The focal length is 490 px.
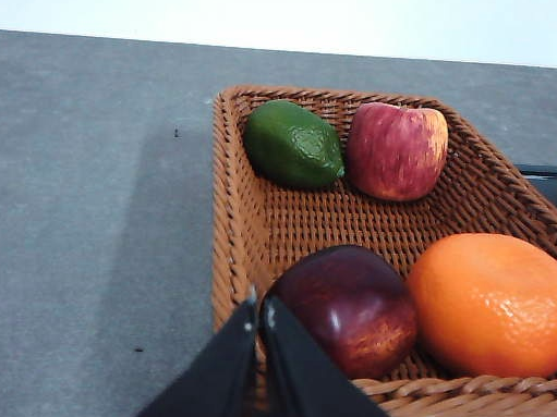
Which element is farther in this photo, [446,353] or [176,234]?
[176,234]

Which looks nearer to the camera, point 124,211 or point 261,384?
point 261,384

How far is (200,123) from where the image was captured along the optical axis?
1.586 feet

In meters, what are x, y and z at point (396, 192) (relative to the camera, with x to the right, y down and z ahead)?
(0.083, -0.012, 0.350)

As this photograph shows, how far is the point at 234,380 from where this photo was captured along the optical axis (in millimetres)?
87

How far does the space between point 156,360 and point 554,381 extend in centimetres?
17.5

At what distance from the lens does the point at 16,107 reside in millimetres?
471

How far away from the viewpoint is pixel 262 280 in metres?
0.270

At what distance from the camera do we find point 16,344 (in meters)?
0.250

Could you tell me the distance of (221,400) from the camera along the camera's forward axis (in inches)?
3.20

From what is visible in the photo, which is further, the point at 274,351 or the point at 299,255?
the point at 299,255

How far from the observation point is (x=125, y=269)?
0.303m

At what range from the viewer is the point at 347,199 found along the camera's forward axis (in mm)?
377

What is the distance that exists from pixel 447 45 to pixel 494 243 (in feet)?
1.880

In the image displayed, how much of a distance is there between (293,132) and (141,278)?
0.145m

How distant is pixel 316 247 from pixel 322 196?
6.1 centimetres

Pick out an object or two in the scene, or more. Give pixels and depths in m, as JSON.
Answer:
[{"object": "orange", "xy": [495, 304], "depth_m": 0.215}, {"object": "dark purple fruit", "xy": [344, 309], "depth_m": 0.201}, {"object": "basket", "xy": [241, 228], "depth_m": 0.244}]

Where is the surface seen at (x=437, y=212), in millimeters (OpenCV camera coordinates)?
(117, 3, 370)
